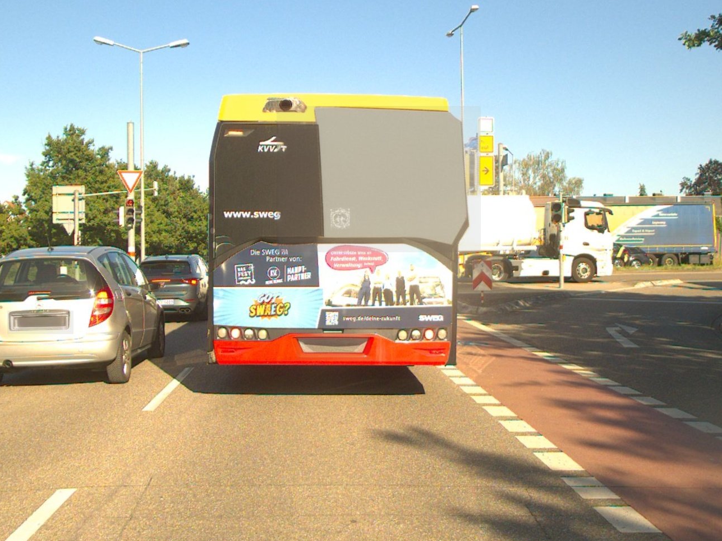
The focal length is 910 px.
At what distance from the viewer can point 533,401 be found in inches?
373

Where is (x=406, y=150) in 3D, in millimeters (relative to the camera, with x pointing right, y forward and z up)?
(456, 9054, 1144)

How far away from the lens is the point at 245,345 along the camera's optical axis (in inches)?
356

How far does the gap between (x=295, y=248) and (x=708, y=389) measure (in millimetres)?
5083

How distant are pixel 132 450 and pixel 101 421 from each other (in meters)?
1.57

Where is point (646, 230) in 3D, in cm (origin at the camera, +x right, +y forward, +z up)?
(1719, 5499, 230)

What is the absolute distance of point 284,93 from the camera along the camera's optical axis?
9.11 m

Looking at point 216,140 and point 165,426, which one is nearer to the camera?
point 165,426

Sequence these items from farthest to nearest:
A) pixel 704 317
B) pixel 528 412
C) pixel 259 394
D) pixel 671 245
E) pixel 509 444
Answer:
1. pixel 671 245
2. pixel 704 317
3. pixel 259 394
4. pixel 528 412
5. pixel 509 444

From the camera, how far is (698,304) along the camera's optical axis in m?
24.8

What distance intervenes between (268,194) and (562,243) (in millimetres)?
29565

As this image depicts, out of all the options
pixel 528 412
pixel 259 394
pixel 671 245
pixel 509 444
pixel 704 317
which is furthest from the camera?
pixel 671 245

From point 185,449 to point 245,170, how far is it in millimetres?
2922

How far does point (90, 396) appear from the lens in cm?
974

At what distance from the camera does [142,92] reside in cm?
3245

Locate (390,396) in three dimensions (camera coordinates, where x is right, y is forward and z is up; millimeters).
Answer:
(311, 9600, -1267)

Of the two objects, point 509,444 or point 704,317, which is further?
point 704,317

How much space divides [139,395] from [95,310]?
1391 millimetres

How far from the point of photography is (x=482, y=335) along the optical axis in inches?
658

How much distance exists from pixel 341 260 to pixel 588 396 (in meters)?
3.01

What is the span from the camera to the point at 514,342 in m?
15.6

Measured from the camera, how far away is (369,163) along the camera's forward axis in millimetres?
9002

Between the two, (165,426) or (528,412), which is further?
(528,412)
